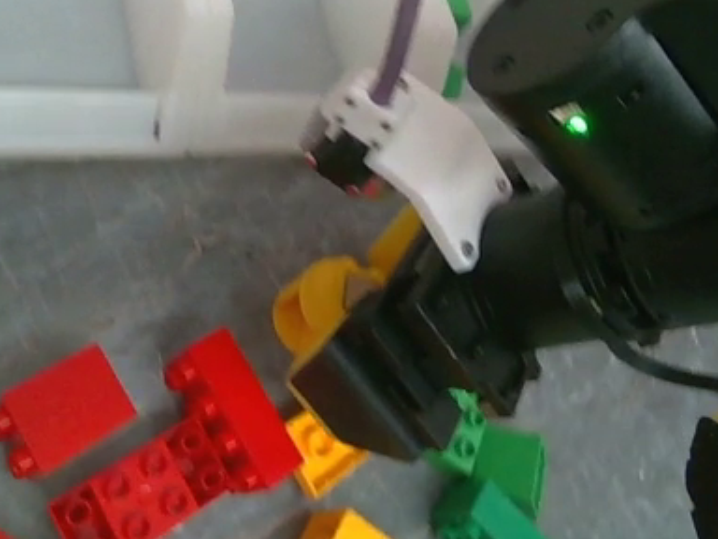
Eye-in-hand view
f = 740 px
[request] What translation, sideways and vertical only, points the jaws at the green lego near (479,521)?
(A) left by 6.8 cm / up by 19.9 cm (B) right by 6.8 cm / up by 19.9 cm (C) left by 6.8 cm / down by 19.9 cm (D) right by 6.8 cm / down by 19.9 cm
[reply] (D) right by 6.8 cm / down by 19.9 cm
[request] What forward advance puts the fingertips level with the green lego near (479,521)?
(A) 26.8 cm (B) 15.4 cm (C) 8.8 cm
[reply] (B) 15.4 cm
[request] what sideways move puts the gripper in line with the red lego near (71,405)?
(A) right by 9.0 cm (B) left by 9.0 cm
[reply] (B) left by 9.0 cm
[request] Along the line the hand is pointing, how far ahead of the fingertips does the red lego near (71,405) lie?
(A) 41.4 cm (B) 23.3 cm (C) 13.1 cm (D) 73.4 cm
[reply] (C) 13.1 cm
